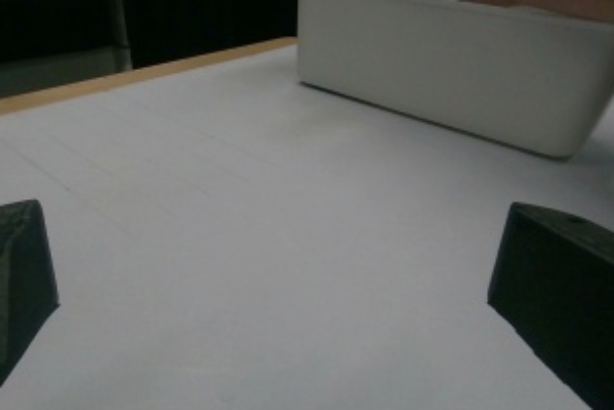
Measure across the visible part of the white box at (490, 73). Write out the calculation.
Real size ≈ 25.7 cm
Endpoints: (298, 39), (613, 95)
Apparent size = sqrt((613 - 298)^2 + (95 - 39)^2) = 320 px
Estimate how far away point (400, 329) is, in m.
0.194
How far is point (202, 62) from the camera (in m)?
0.529
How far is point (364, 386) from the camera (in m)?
0.170
